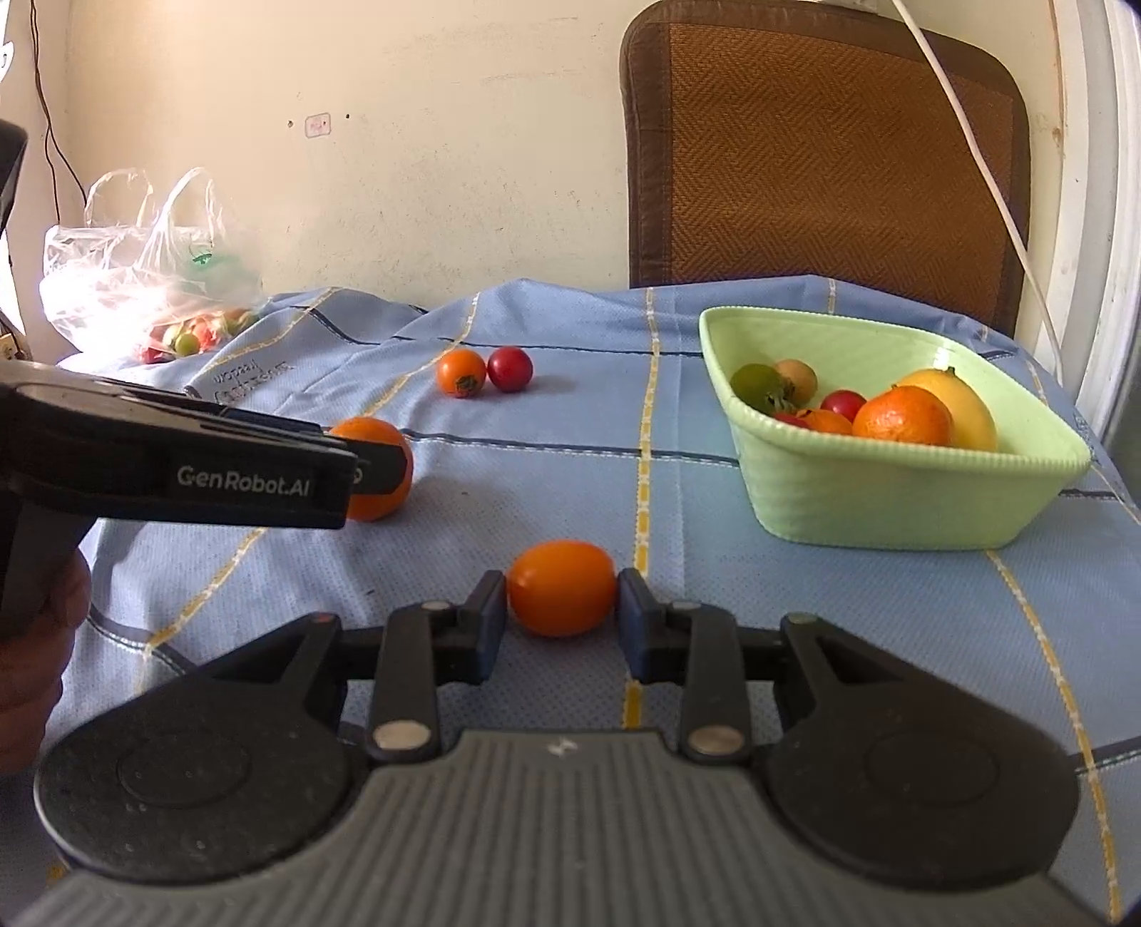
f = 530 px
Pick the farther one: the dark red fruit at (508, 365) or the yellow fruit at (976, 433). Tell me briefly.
Looks like the dark red fruit.
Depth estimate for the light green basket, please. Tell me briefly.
The camera is 15.8 cm from the light green basket.
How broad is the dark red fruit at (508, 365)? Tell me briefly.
The dark red fruit at (508, 365): about 2.6 cm.
